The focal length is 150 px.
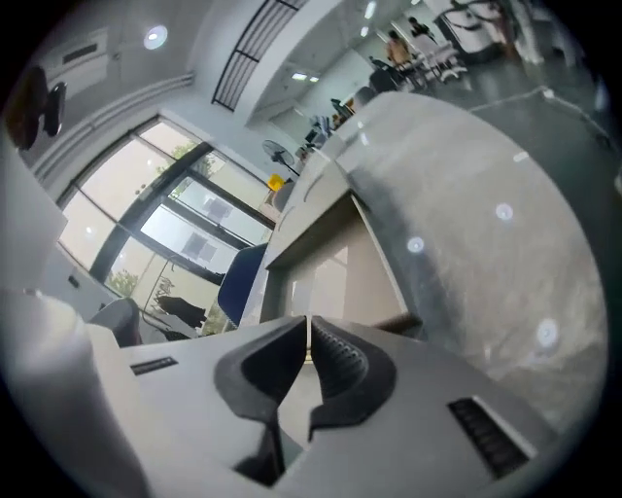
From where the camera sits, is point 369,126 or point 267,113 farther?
point 267,113

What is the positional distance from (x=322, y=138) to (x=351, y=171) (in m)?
0.30

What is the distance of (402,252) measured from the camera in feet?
0.44

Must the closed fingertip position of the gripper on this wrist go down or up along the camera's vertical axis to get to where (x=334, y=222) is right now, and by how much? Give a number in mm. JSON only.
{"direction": "up", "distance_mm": 91}

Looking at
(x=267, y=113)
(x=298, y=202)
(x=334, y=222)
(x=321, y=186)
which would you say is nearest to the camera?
(x=334, y=222)

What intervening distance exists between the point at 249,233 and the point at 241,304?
2.56 meters

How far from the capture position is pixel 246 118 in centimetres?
284.7

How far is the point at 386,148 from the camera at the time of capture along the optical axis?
24.3 centimetres

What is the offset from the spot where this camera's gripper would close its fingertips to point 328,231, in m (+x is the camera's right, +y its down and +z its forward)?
(0.033, -0.079, 0.128)

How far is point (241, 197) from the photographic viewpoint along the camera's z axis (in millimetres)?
2894

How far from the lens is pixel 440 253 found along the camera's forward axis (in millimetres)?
102

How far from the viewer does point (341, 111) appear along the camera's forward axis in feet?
15.20

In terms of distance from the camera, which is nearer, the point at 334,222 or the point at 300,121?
the point at 334,222

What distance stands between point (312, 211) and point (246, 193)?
3.33 m

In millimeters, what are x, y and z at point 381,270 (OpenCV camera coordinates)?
(71, 25, 140)

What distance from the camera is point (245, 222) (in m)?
2.81

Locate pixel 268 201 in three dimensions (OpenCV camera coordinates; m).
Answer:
(-0.865, -0.901, 2.794)

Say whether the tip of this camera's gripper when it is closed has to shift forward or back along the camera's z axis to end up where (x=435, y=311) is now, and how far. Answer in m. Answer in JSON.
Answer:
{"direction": "back", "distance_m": 0.020}

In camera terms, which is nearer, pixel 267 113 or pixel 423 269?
pixel 423 269

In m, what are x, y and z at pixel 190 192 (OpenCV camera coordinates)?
(-2.289, -1.028, 2.183)

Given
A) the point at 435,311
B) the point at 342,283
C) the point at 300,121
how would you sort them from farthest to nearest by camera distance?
the point at 300,121 > the point at 342,283 > the point at 435,311

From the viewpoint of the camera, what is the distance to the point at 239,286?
1.772 ft

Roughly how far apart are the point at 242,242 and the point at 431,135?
9.554 feet

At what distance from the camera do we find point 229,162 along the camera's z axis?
2900 mm

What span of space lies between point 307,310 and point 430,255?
0.17 meters

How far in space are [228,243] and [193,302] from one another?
1170 mm

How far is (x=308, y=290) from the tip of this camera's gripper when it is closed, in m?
0.12
